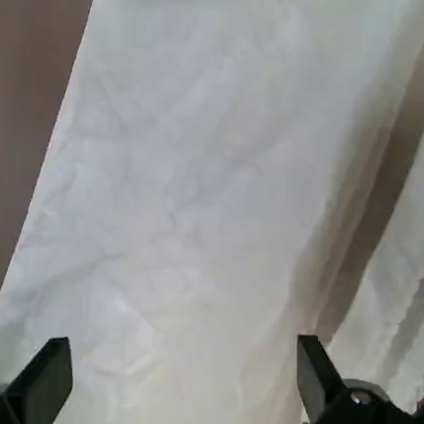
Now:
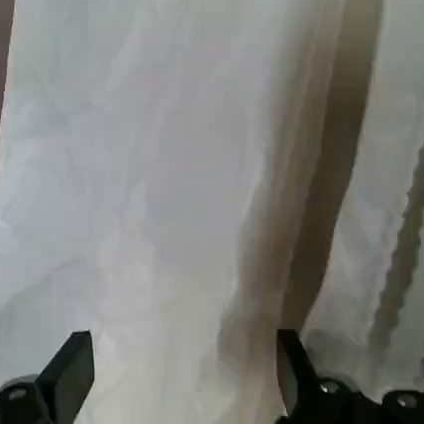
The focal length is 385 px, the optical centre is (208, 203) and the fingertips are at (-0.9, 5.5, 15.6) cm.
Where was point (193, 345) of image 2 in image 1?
[231, 344]
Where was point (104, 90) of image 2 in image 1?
[171, 113]
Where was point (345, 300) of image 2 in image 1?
[368, 325]
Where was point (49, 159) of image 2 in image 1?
[105, 160]
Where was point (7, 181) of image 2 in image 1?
[57, 172]
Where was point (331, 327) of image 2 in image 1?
[353, 343]
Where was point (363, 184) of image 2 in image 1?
[396, 237]
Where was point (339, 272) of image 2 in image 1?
[364, 304]
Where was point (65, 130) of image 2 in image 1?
[126, 138]
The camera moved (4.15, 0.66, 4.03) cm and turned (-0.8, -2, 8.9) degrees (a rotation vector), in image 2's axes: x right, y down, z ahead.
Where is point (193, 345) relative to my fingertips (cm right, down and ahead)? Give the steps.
Same point in image 1: (231, 344)
Lens distortion: small
Corrected for the turn = (231, 344) rotated by (0.8, 2, -8.9) degrees = (265, 332)
Shift in x = 265 - 193 = 72 px
Pixels from centre = 265 - 208 = 57 px
Depth = (focal length * move right - pixels from centre * move ahead) / shift = (385 * 4.15 - 57 * 4.03) / 72 = (1597.75 - 229.71) / 72 = 1368.04 / 72 = 19.0 cm
Right of the camera = (x - centre x) * depth / focal length = (193 - 208) * 19.0 / 385 = -0.7 cm
Down from the camera = (y - centre y) * depth / focal length = (345 - 203) * 19.0 / 385 = 7.0 cm
From the fingertips = (right, down, depth) - fingertips = (-0.7, 7.0, 19.0) - (-0.9, 5.5, 15.6) = (0.2, 1.5, 3.4) cm
Would the fingertips close on that exact spot? no
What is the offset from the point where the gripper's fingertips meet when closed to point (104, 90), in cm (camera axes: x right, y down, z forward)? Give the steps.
Same point in image 1: (171, 113)
Lens distortion: small
Corrected for the turn = (171, 113) rotated by (0.8, 2, -8.9) degrees = (170, 113)
Shift in x = 170 - 104 = 66 px
Pixels from centre = 170 - 208 = -38 px
Depth = (focal length * move right - pixels from centre * move ahead) / shift = (385 * 4.15 - (-38) * 4.03) / 66 = (1597.75 - (-153.14)) / 66 = 1750.89 / 66 = 26.5 cm
Right of the camera = (x - centre x) * depth / focal length = (104 - 208) * 26.5 / 385 = -7.2 cm
Down from the camera = (y - centre y) * depth / focal length = (90 - 203) * 26.5 / 385 = -7.8 cm
From the fingertips = (right, down, depth) - fingertips = (-7.2, -7.8, 26.5) - (-0.9, 5.5, 15.6) = (-6.3, -13.3, 10.9) cm
Would the fingertips close on that exact spot? no
